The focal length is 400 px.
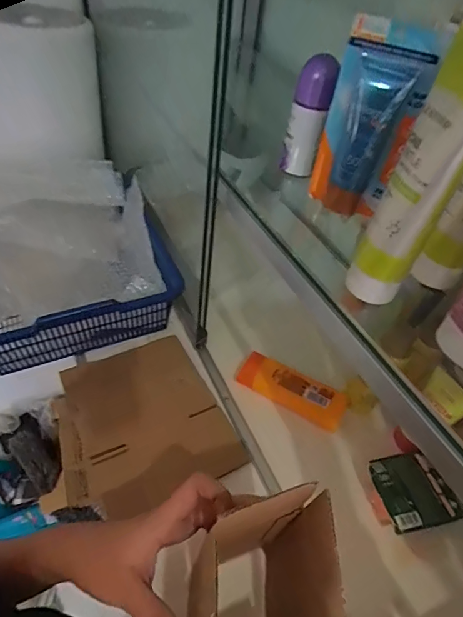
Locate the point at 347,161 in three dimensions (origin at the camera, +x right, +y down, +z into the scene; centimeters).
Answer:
(10.0, -12.6, 34.3)

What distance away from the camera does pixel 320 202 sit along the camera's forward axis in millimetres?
380

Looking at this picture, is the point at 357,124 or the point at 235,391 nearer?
the point at 357,124

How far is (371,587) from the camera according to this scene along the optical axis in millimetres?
382

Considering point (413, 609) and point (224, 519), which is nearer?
point (224, 519)

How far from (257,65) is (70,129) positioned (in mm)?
539

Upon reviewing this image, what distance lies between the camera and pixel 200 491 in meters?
0.291

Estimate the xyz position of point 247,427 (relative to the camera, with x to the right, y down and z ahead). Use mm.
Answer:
(19, 144, 480)

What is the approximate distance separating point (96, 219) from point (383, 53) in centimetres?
46.5

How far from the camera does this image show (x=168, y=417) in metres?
0.465

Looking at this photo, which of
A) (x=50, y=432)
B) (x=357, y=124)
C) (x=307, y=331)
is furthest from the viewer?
(x=50, y=432)

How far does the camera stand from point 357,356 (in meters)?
0.578

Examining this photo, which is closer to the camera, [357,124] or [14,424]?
[357,124]

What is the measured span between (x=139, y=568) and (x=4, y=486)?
1131 millimetres

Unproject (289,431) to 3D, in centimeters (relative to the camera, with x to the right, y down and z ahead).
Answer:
(7.0, 14.7, 47.5)

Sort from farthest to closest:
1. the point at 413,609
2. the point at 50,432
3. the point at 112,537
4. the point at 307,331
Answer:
the point at 50,432
the point at 307,331
the point at 413,609
the point at 112,537

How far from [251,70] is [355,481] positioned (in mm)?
890

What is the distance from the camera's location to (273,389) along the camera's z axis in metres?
0.502

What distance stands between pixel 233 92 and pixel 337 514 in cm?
89.3

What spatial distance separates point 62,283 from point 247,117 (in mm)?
643

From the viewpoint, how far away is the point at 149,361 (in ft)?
1.662

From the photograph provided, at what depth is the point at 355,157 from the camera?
339 mm

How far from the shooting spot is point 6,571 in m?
0.289
